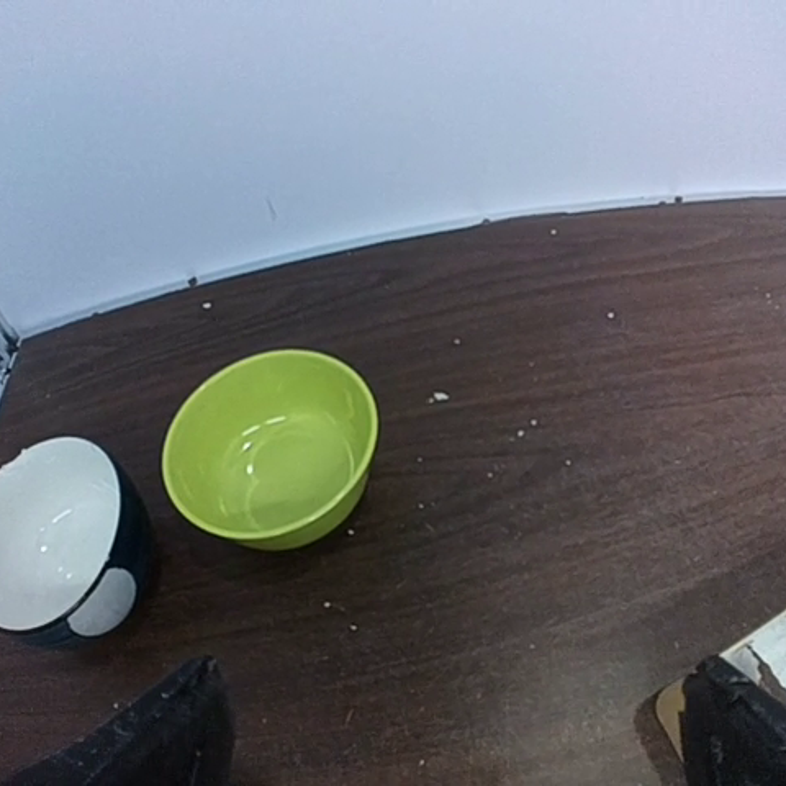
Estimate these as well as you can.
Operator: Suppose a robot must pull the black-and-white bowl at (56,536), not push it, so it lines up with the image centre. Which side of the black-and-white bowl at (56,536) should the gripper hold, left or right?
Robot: Right
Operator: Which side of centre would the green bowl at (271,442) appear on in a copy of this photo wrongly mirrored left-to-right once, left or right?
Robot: Right
